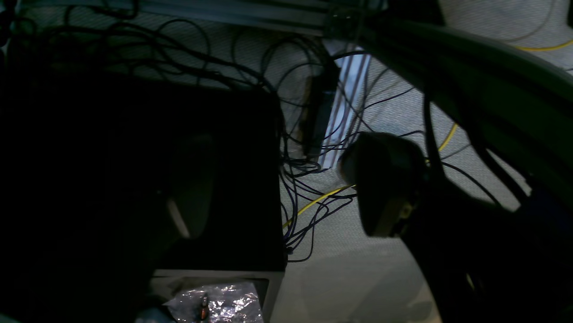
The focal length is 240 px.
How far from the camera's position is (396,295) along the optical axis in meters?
1.232

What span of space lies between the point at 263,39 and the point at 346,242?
829 mm

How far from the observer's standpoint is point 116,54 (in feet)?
2.048

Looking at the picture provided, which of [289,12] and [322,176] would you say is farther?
[322,176]

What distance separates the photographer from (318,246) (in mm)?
1038

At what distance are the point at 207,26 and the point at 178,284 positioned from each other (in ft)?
1.921

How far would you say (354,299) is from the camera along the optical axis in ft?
4.056

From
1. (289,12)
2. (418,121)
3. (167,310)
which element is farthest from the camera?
(418,121)

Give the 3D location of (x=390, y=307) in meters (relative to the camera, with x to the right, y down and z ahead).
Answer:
(0.522, 0.759, 1.278)

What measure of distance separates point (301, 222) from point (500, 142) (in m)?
0.823

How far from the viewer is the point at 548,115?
16.3 centimetres

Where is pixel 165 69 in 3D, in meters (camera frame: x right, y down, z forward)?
(-0.337, -0.254, 0.649)

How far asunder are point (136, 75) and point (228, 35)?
279 mm

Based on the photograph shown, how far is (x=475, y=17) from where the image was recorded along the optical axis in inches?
26.94

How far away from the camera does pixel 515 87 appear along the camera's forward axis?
183 millimetres

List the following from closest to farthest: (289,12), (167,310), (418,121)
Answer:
1. (167,310)
2. (289,12)
3. (418,121)

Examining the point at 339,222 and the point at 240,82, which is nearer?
the point at 240,82

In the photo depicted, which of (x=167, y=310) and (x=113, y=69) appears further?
(x=113, y=69)

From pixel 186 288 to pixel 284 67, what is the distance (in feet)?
1.867

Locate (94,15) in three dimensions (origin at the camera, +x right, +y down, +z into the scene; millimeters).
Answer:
(-475, -357, 577)

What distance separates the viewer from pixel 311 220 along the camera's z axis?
0.957 m

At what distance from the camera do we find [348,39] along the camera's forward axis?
56.2 cm

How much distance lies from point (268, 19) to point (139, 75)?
0.386 metres
